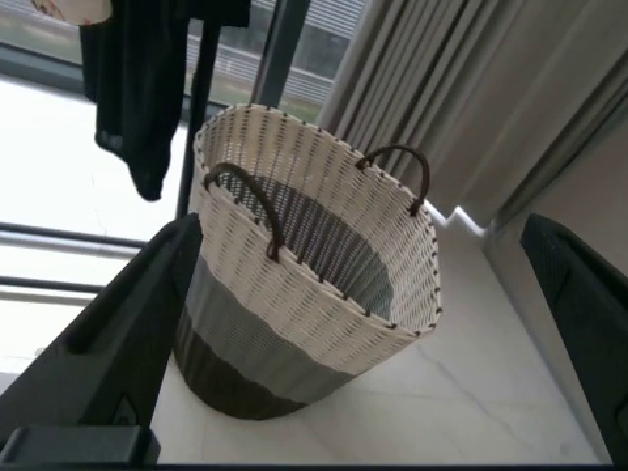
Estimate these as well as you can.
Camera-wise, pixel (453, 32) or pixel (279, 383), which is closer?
Pixel (279, 383), by the look of it.

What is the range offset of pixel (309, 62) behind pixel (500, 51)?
That's about 231 millimetres.

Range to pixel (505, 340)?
1216 millimetres or so.

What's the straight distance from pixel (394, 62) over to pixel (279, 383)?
That's roughly 893 millimetres.

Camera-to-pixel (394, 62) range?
1138 millimetres from the camera.

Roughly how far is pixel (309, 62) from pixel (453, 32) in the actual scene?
Close to 488 millimetres.

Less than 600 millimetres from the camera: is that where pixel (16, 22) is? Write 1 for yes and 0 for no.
0

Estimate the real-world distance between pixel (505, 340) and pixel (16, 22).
My estimate is 1694 millimetres.

